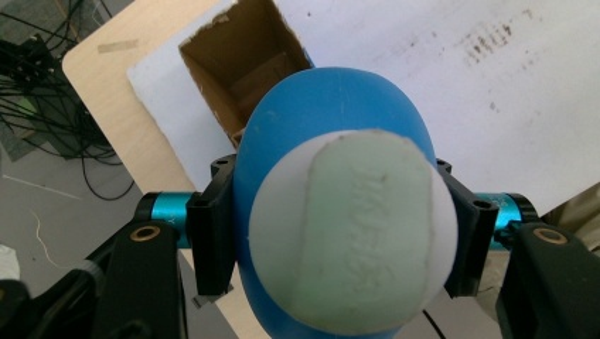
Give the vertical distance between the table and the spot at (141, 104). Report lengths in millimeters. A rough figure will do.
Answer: 0mm
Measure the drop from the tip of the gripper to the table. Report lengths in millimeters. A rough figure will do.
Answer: 322mm
